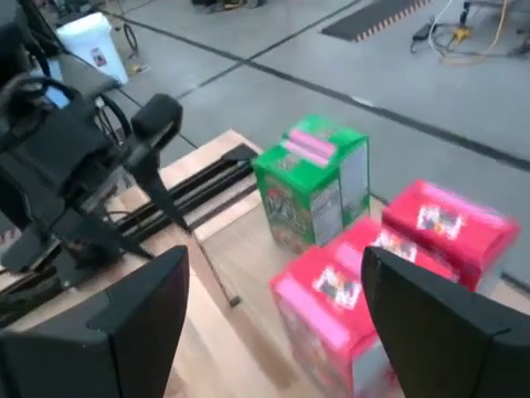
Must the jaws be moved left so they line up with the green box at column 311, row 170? no
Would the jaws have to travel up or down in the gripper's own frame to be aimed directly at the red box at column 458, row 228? down
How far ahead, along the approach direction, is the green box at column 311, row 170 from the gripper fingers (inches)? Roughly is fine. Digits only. 8
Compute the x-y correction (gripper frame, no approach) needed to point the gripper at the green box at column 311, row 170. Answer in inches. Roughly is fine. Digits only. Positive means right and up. 2, -1
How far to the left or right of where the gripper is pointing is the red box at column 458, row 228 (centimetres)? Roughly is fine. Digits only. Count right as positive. 13
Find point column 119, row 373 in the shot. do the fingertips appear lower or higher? higher
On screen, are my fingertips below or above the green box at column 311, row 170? below
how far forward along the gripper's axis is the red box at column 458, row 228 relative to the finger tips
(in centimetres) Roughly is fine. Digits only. 11
